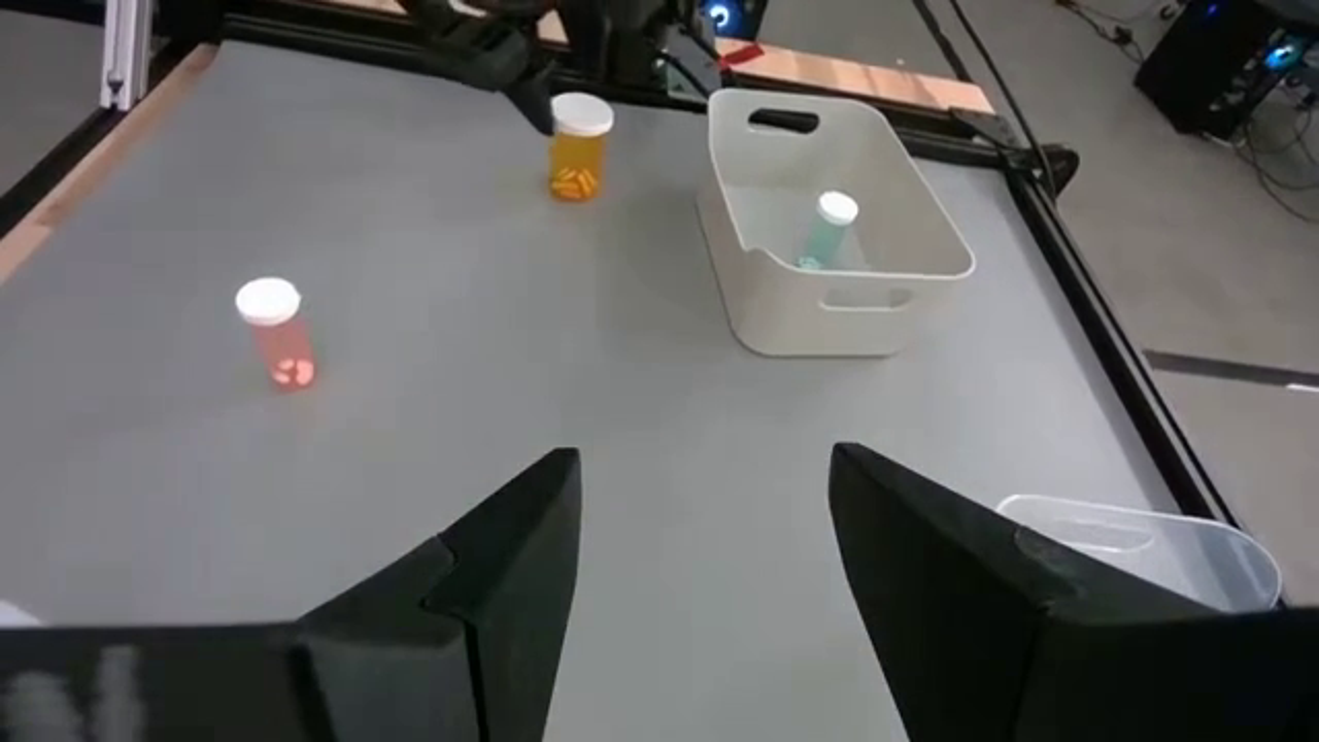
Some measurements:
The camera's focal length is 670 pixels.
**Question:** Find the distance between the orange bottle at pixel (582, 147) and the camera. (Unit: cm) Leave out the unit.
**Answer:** 46.8

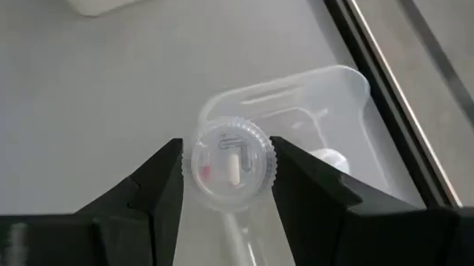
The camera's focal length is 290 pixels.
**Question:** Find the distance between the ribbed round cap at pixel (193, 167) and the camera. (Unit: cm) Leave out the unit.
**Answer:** 9.4

